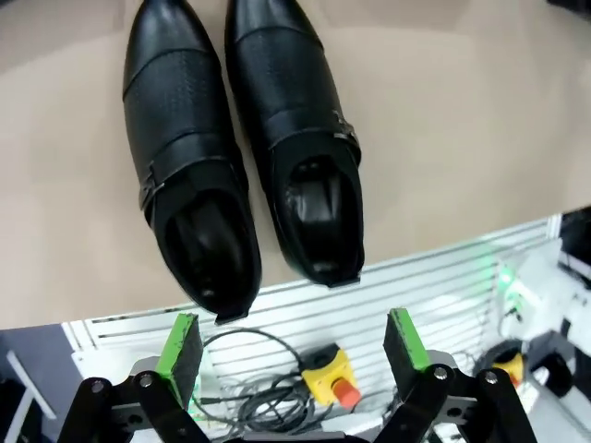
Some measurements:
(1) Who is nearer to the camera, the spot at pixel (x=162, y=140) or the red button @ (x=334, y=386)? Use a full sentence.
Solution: Comparing the spot at pixel (x=162, y=140) with the red button @ (x=334, y=386), the nearer to the camera is the spot at pixel (x=162, y=140).
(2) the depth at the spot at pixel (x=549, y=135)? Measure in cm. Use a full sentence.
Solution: The camera is separated from the spot at pixel (x=549, y=135) by 38.1 cm.
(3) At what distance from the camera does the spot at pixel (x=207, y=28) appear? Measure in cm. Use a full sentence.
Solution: The spot at pixel (x=207, y=28) lies at roughly 25.4 cm from the camera.
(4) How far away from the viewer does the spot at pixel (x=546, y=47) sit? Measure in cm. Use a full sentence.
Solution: By my estimate, the spot at pixel (x=546, y=47) is 33.8 cm from the camera.
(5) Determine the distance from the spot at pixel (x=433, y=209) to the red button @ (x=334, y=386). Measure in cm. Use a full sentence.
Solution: The estimated distance from the red button @ (x=334, y=386) to the spot at pixel (x=433, y=209) is 32.6 cm.
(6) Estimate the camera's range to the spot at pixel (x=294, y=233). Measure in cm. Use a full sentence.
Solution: Looking through the camera, the spot at pixel (x=294, y=233) is about 23.7 cm away.
